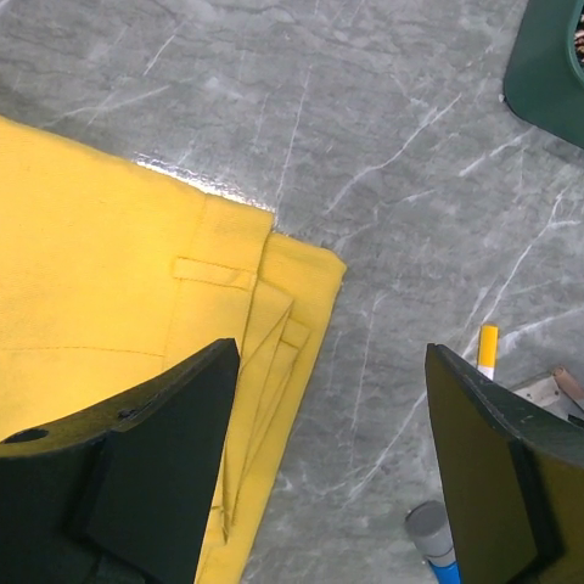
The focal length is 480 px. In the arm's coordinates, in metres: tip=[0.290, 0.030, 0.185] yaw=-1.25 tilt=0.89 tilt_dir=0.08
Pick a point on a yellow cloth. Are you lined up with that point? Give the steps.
Yellow cloth: at (84, 268)
Going straight down, the gripper lands at: (276, 316)
Gap right in the picture ≈ -0.102 m
Gap up in the picture ≈ 0.029 m
Picture right, in the arm's axes = (cos(yaw), sin(yaw)) = (cos(-1.25), sin(-1.25)) = (0.315, -0.949)
Picture up, in the arm's axes = (-sin(yaw), cos(yaw)) = (0.949, 0.315)
Move = gap right × picture right + gap up × picture up = -0.102 × (0.315, -0.949) + 0.029 × (0.949, 0.315) = (-0.005, 0.106) m
Target = tip + move = (0.290, 0.030) + (-0.005, 0.106) = (0.285, 0.136) m
Distance to move = √((-0.005)² + 0.106²) = 0.106 m
Lined up (within 0.02 m)? 0.106 ≥ 0.02, so no
